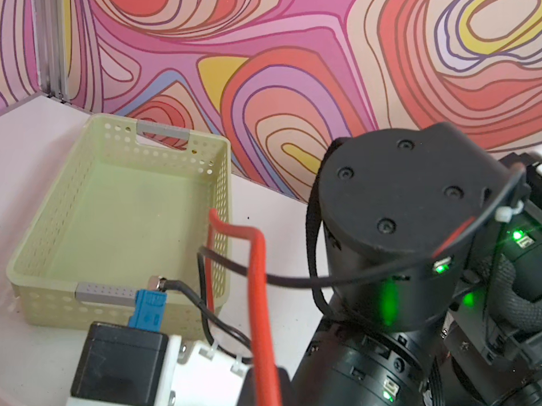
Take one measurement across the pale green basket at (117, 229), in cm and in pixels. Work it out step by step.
Actual span ~ 29.9 cm
Edge pixels: (79, 328), (171, 127)
Span in pixels = sqrt((171 - 79)**2 + (328 - 127)**2) = 221 px
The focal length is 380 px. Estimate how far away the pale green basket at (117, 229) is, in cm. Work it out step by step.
Distance from the camera = focal length * actual span / span in pixels = 380 * 29.9 / 221 = 51.4 cm
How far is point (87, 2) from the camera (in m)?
0.678
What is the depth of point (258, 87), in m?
0.662
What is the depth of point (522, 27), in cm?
51.6
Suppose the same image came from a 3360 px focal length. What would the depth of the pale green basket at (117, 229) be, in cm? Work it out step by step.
Distance from the camera = focal length * actual span / span in pixels = 3360 * 29.9 / 221 = 454.6 cm
